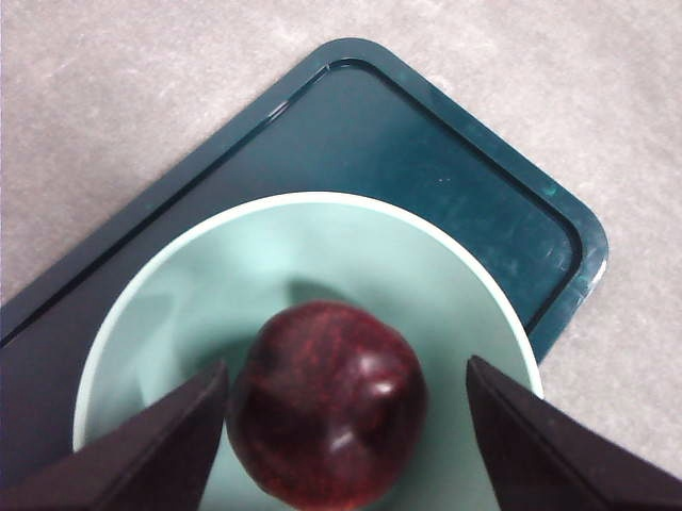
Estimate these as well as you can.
### 30 cm: is the surface at 76,270 farther than that from the camera?
nope

### How far is the surface at 627,190 from the surface at 651,470? (Unit: cm) Round it.
19

### The surface at 318,450 and the surface at 524,112: how much farther off is the second one? (Unit: cm) Round it.
12

### I want to know how far the surface at 627,190 is from the camera. (Unit: cm) Round it.
23

### Could you estimate how far the surface at 651,470 is from the camera? (Unit: cm) Round it.
7

### depth from camera for the surface at 654,416
(Unit: cm) Round it.
20

### For this image, determine the depth of the surface at 33,216. (Unit: cm) Round it.
20

